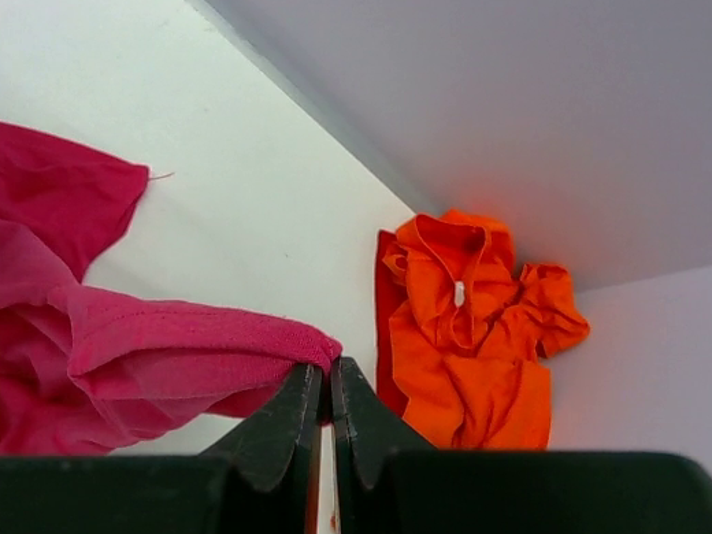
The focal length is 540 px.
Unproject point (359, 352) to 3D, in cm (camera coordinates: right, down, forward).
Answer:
(0.3, 9.8, 61.8)

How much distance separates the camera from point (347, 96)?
642mm

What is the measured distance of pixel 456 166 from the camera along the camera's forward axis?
2.143 ft

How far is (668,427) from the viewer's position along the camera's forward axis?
0.515 m

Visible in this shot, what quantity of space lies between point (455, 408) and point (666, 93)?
35.3 cm

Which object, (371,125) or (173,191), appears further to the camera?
(371,125)

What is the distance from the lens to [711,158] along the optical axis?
0.507m

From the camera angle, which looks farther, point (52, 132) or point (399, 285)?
point (399, 285)

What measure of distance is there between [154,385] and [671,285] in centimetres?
62.4

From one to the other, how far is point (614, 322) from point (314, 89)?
1.490 feet

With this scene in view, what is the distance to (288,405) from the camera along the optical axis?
101 millimetres

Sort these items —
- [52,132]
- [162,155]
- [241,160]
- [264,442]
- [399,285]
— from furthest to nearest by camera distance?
[399,285], [241,160], [162,155], [52,132], [264,442]

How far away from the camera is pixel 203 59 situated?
595 millimetres

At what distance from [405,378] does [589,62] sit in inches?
13.83

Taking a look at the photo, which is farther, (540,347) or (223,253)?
(540,347)

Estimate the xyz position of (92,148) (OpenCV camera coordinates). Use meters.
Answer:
(-0.251, -0.113, 0.503)

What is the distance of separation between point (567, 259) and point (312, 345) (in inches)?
24.46

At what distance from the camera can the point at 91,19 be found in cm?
53.6

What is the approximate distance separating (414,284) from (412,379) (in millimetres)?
107

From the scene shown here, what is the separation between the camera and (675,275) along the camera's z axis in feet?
2.070

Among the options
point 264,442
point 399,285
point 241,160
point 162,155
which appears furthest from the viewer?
point 399,285

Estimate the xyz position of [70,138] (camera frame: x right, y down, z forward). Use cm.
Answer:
(-27.0, -12.1, 49.8)

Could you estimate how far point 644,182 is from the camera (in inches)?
21.98
